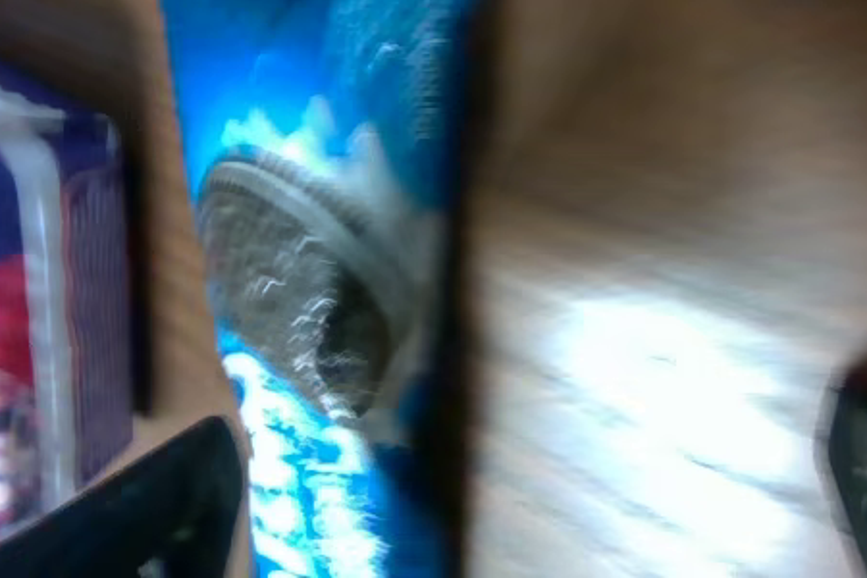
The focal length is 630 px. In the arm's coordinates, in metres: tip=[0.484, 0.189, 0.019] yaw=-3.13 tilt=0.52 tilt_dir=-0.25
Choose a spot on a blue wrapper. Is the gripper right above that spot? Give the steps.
Blue wrapper: pixel (318, 6)
Spot straight below the gripper: (582, 381)
Gap right in the picture ≈ -0.034 m
Gap up in the picture ≈ 0.065 m
Picture right, in the arm's axes = (cos(yaw), sin(yaw)) = (cos(-3.13), sin(-3.13)) = (-1.000, -0.012)
Picture up, in the arm's axes = (-sin(yaw), cos(yaw)) = (0.012, -1.000)
Move = gap right × picture right + gap up × picture up = -0.034 × (-1.000, -0.012) + 0.065 × (0.012, -1.000) = (0.035, -0.065) m
New position = tip + move = (0.484, 0.189) + (0.035, -0.065) = (0.519, 0.124) m
Length of the move = √(0.035² + (-0.065)²) = 0.074 m
Lined up (within 0.02 m)? 0.074 ≥ 0.02, so no
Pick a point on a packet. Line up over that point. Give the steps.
Packet: pixel (18, 388)
Spot straight below the gripper: (582, 381)
Gap right in the picture ≈ -0.137 m
Gap up in the picture ≈ -0.024 m
Picture right, in the arm's axes = (cos(yaw), sin(yaw)) = (cos(-3.13), sin(-3.13)) = (-1.000, -0.012)
Picture up, in the arm's axes = (-sin(yaw), cos(yaw)) = (0.012, -1.000)
Move = gap right × picture right + gap up × picture up = -0.137 × (-1.000, -0.012) + (-0.024) × (0.012, -1.000) = (0.137, 0.026) m
New position = tip + move = (0.484, 0.189) + (0.137, 0.026) = (0.621, 0.215) m
Length of the move = √(0.137² + 0.026²) = 0.139 m
Lined up before moving (within 0.02 m)? 0.139 ≥ 0.02, so no
